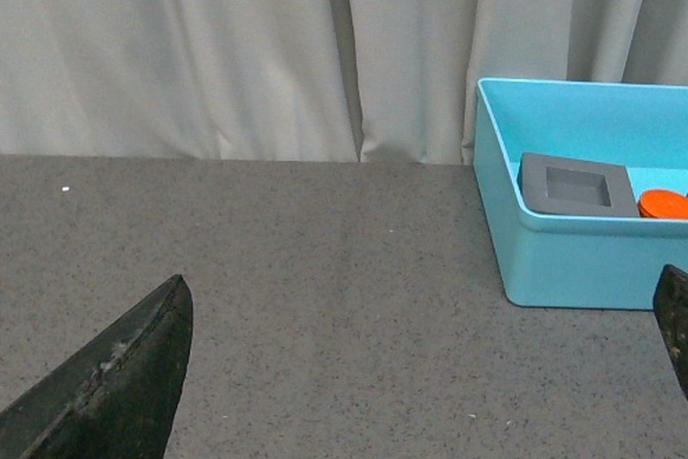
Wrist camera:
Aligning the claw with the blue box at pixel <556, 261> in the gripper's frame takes 13.8 cm to the right and 19.3 cm down.
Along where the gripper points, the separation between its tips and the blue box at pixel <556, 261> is 25.8 cm.
